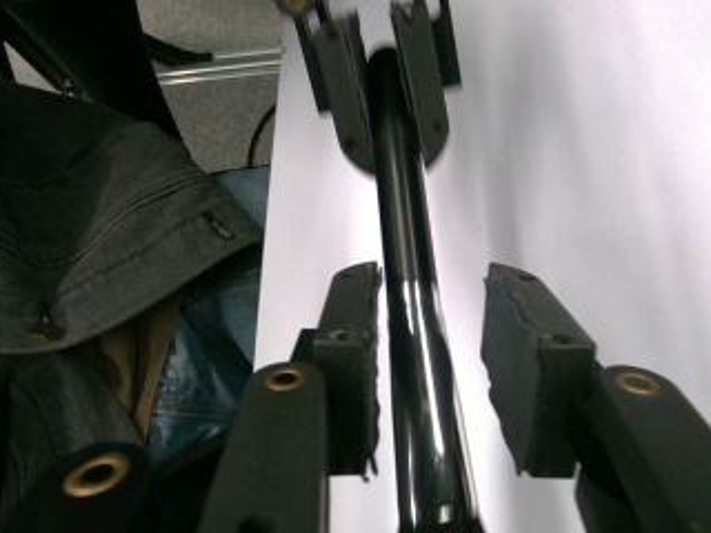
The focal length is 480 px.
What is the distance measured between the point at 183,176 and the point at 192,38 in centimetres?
110.5

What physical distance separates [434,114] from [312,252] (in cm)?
11.3

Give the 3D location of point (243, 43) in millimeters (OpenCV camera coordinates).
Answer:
(-278, -558, 1219)

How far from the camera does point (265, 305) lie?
22.0 cm

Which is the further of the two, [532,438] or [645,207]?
[645,207]

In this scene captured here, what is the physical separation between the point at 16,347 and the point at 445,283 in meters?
0.21

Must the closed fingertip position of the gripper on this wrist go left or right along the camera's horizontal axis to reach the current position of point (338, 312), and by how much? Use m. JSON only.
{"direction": "left", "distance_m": 0.018}

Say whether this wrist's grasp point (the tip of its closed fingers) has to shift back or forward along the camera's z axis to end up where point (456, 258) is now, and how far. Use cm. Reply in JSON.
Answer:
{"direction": "forward", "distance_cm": 10.0}

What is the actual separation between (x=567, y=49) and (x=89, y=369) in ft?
1.04

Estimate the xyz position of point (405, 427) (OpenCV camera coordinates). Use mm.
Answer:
(10, 30, 91)

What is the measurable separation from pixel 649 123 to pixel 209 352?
286 millimetres

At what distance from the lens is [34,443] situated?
0.868 ft

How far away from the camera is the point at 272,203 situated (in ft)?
0.80

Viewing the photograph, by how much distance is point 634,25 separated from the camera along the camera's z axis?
0.25 metres

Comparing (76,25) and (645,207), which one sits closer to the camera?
(645,207)

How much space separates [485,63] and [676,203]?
11.9cm

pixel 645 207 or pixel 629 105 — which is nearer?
pixel 645 207

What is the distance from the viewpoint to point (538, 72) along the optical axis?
245 mm

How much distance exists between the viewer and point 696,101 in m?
0.22

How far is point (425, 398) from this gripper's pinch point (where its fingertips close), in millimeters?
28

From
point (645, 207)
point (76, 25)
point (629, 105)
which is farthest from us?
point (76, 25)

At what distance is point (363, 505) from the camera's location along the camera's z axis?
0.18m

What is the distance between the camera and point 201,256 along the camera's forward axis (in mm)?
305

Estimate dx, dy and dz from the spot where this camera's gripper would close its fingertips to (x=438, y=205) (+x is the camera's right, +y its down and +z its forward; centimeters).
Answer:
(2.4, -3.5, 11.2)

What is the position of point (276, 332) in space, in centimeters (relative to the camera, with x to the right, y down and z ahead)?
(-3.4, 2.9, 21.4)

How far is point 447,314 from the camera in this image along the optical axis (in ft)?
0.66

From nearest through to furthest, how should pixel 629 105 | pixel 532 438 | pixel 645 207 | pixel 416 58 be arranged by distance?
1. pixel 532 438
2. pixel 416 58
3. pixel 645 207
4. pixel 629 105
